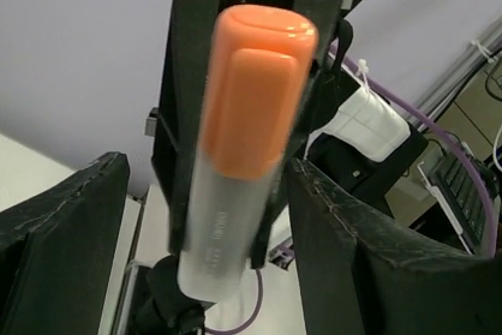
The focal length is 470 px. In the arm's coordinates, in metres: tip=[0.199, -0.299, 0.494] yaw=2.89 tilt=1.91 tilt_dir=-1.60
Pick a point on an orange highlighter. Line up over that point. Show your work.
Orange highlighter: at (264, 46)
Spot straight below the gripper: (177, 203)
Offset right in the image ≈ -0.012 m (measured in the arm's xy plane; from this camera angle, the point appears right of the landing spot)
Offset up in the image ≈ -0.024 m (measured in the arm's xy plane; from this camera angle, the point appears above the landing spot)
Image right, in the arm's axes = (cos(yaw), sin(yaw)) = (cos(2.89), sin(2.89)) = (-0.969, 0.249)
Image up, in the arm's axes = (-sin(yaw), cos(yaw)) = (-0.249, -0.969)
Move = offset right × image right + offset up × image up = -0.012 × (-0.969, 0.249) + (-0.024) × (-0.249, -0.969) = (0.018, 0.020) m
Goal = tip + move = (0.199, -0.299) + (0.018, 0.020) = (0.217, -0.279) m
Length of the move = √(0.018² + 0.020²) = 0.027 m
Lined up already (within 0.02 m)? 0.027 ≥ 0.02, so no
